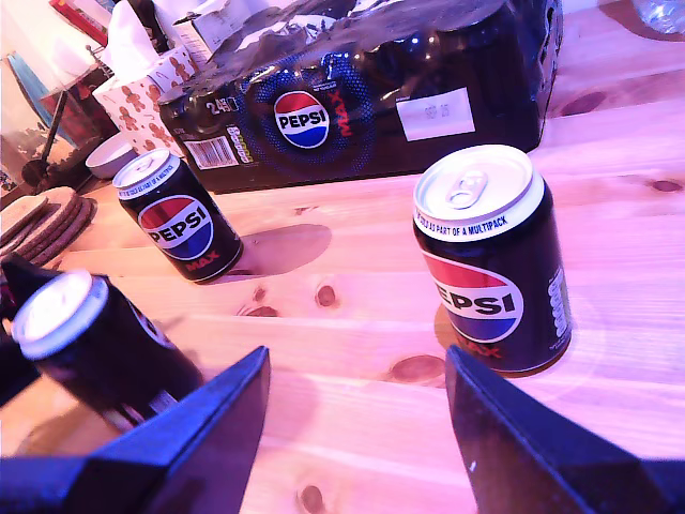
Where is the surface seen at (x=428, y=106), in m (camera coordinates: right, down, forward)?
(0.065, -0.126, 0.399)

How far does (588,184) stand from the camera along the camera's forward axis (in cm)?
35.5

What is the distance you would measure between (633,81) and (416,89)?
19.5 centimetres

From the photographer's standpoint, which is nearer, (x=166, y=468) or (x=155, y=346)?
(x=166, y=468)

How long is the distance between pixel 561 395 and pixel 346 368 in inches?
5.17

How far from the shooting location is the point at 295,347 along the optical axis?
1.157 feet

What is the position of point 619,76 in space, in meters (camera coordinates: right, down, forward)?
(0.242, -0.164, 0.437)

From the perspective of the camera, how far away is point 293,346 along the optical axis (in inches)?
13.96

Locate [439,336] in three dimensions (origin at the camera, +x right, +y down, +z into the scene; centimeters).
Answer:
(5.7, 4.9, 30.9)

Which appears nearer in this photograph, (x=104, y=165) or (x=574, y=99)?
(x=574, y=99)

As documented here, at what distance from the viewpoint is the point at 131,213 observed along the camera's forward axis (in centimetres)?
41.4

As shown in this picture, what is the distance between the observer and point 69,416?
1.293 feet

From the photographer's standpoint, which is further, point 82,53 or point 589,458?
point 82,53

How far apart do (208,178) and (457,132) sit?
30.3 cm

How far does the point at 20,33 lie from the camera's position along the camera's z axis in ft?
2.650

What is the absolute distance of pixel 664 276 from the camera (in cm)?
27.8

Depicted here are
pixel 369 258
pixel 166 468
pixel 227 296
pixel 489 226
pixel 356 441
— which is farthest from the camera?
pixel 227 296

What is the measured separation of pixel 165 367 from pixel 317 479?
12.0cm

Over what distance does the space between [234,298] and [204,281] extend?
0.056m

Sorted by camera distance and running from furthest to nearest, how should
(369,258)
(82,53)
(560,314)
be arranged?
(82,53) → (369,258) → (560,314)

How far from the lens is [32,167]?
78.3 cm

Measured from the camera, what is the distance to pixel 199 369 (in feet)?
1.231

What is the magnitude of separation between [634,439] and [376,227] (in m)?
0.248
